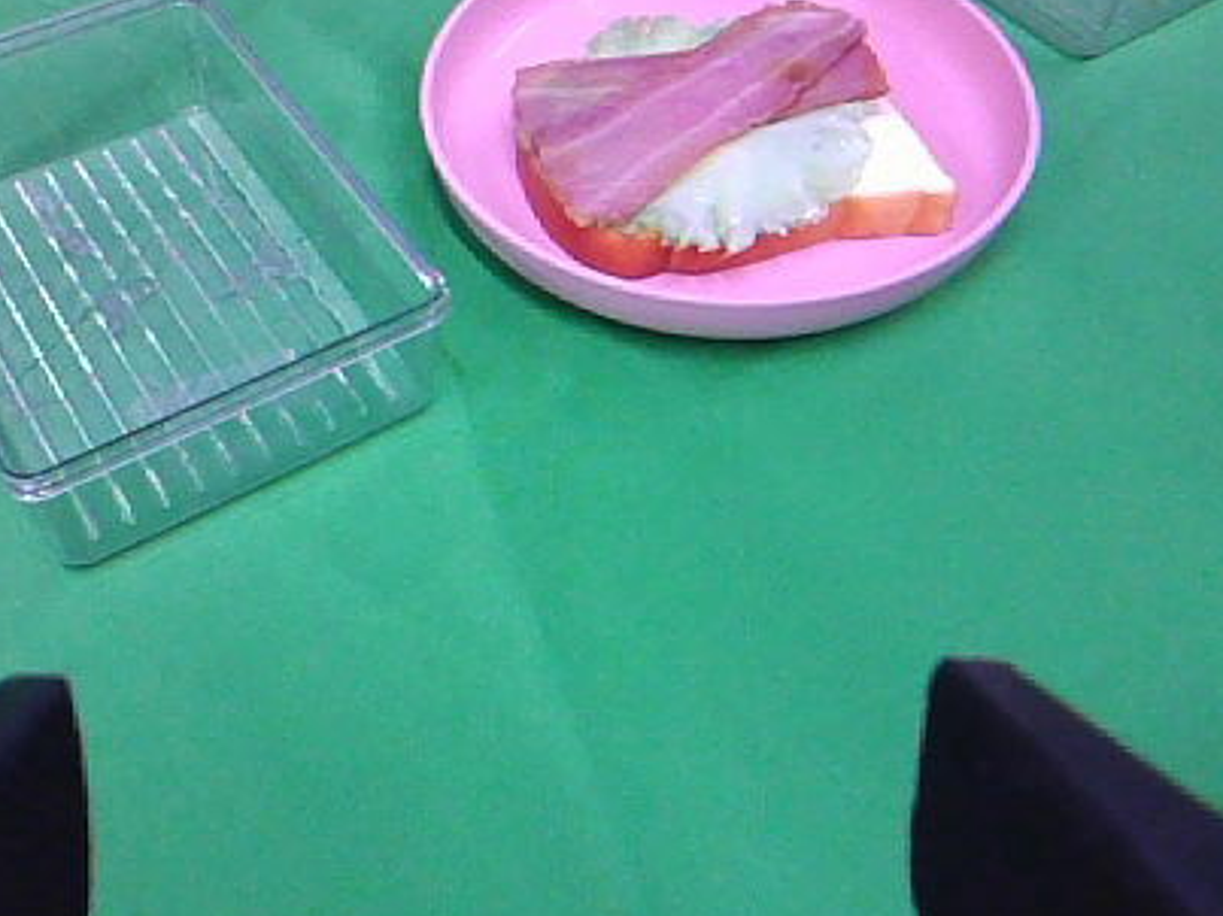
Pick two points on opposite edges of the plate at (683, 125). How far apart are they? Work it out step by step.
True size ≈ 20.7 cm
Edges: (423, 125), (1039, 125)
Size in the image = 1039 - 423 = 616 px
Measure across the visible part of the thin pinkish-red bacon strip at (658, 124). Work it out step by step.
True size ≈ 12.9 cm
Edges: (524, 158), (880, 68)
Size in the image = sqrt((880 - 524)^2 + (158 - 68)^2) = 367 px
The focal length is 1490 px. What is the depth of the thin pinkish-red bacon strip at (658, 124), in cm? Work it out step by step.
Distance from the camera = focal length * true size / size in the image = 1490 * 12.9 / 367 = 52.4 cm
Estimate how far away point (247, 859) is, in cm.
37.2
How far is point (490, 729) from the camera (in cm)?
39.4
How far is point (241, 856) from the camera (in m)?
0.372
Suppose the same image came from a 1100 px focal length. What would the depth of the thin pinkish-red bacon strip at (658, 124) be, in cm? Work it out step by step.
Distance from the camera = focal length * true size / size in the image = 1100 * 12.9 / 367 = 38.7 cm
